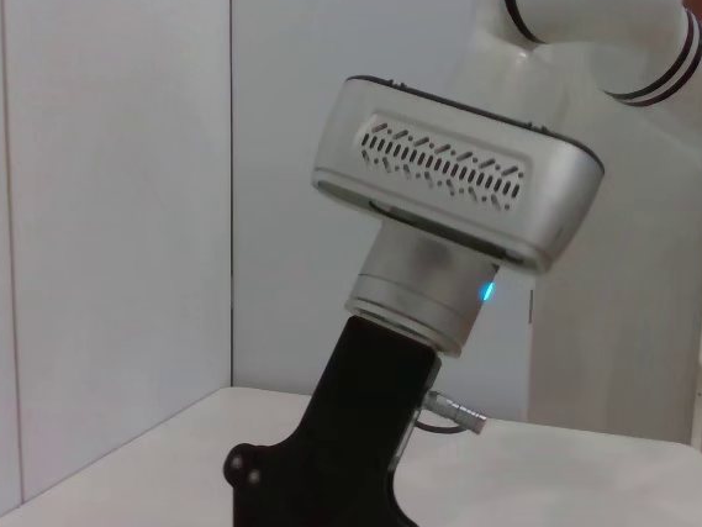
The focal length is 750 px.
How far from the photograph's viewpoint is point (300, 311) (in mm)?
1001

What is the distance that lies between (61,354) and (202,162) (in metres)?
0.326

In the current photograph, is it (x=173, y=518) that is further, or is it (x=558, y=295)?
(x=558, y=295)

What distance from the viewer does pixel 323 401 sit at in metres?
0.329

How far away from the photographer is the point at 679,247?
5.849 feet

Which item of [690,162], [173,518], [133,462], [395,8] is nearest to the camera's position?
[173,518]

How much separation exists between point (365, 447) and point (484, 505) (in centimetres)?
40.7

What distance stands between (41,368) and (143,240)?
0.192 meters

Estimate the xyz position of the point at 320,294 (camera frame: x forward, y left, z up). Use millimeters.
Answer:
(991, 41, -41)

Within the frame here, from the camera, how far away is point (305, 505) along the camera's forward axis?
0.327 m

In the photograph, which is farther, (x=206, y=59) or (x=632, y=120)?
(x=632, y=120)

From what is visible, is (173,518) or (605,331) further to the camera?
(605,331)

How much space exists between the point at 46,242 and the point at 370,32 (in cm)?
47.6

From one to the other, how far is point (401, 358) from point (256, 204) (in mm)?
705

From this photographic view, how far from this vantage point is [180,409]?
0.909 m

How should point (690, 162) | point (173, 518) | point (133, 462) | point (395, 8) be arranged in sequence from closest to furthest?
point (173, 518), point (133, 462), point (395, 8), point (690, 162)

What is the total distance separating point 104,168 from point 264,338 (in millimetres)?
362

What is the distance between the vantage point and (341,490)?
1.061 ft

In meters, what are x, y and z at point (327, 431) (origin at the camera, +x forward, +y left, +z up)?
(0.327, 0.010, -0.073)

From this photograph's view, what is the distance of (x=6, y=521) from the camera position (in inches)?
24.77

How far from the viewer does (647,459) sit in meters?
0.810

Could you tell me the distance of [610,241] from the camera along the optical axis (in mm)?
1822

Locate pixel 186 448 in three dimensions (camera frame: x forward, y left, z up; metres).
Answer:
(0.802, 0.175, -0.198)
